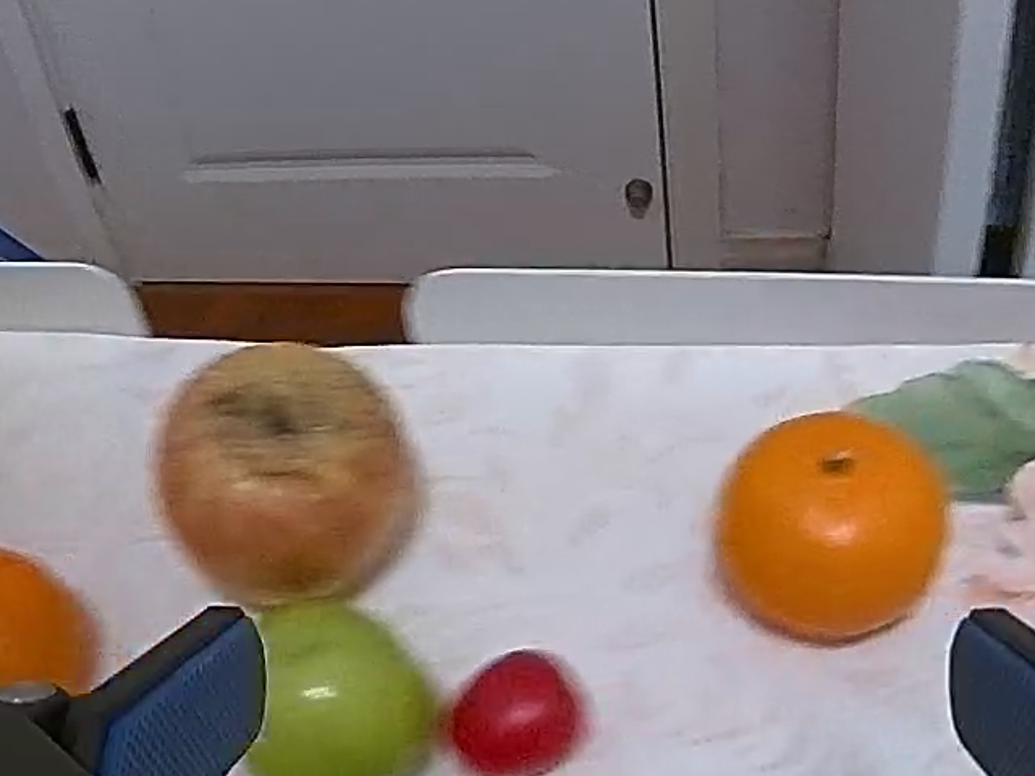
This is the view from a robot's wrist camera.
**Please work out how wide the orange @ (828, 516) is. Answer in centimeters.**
5.8 centimeters

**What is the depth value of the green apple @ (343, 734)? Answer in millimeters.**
264 millimeters

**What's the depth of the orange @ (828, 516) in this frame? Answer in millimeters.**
292 millimeters

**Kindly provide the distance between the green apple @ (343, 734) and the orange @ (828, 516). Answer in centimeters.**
12.8 centimeters

